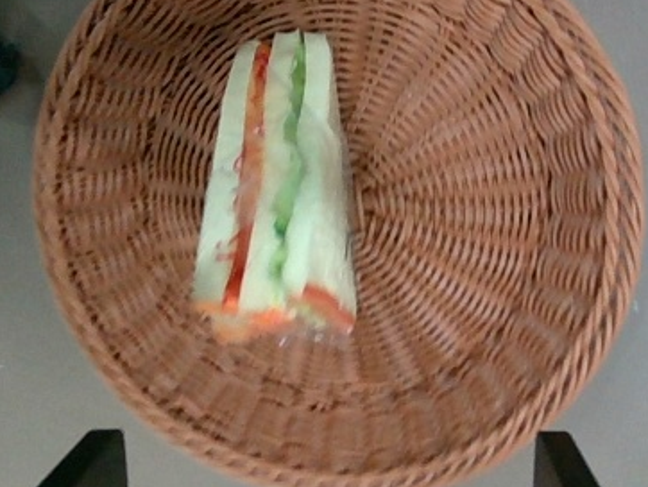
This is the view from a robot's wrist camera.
Looking down from my wrist, is the sandwich off to my left? Yes or no? Yes.
How much should the hand move in the plane perpendicular to the gripper's axis to point right at the basket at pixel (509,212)? Use centimetres. 7.4 centimeters right, 2.4 centimeters up.
How far forward until the jaws are level with the basket? Use centimetres. 19.3 centimeters.
How much distance separates the camera from the sandwich? Use centimetres. 28.2 centimeters.
